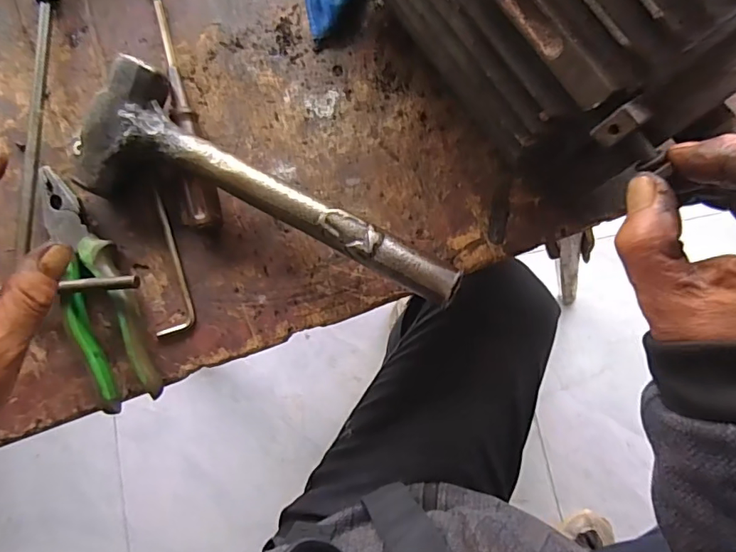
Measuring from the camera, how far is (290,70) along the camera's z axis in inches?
16.25

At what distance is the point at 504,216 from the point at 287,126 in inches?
7.36

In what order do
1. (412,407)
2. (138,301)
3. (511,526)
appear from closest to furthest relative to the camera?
1. (511,526)
2. (138,301)
3. (412,407)

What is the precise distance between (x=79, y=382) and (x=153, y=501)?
0.707m

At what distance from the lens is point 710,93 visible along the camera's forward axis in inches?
8.79

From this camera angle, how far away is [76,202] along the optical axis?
1.293ft

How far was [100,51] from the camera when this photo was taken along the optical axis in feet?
1.394

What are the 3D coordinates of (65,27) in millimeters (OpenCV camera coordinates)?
(-257, -212, 428)

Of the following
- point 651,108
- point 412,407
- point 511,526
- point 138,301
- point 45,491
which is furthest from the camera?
point 45,491

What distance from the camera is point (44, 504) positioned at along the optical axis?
3.291 ft

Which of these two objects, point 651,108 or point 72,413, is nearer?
point 651,108

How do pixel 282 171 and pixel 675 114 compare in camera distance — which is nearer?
pixel 675 114

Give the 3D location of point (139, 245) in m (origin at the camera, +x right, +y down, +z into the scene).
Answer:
(-0.182, -0.025, 0.400)

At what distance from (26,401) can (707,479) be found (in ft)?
1.472

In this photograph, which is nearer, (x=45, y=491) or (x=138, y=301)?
(x=138, y=301)

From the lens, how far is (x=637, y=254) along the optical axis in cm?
22.6

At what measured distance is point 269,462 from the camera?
3.199ft

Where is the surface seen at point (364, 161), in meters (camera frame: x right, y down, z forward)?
(-0.003, -0.091, 0.399)

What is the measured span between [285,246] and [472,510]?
0.786ft

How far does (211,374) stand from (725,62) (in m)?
0.924

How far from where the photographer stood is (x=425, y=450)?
412 mm

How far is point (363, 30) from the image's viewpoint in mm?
411

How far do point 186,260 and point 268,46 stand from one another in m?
0.189
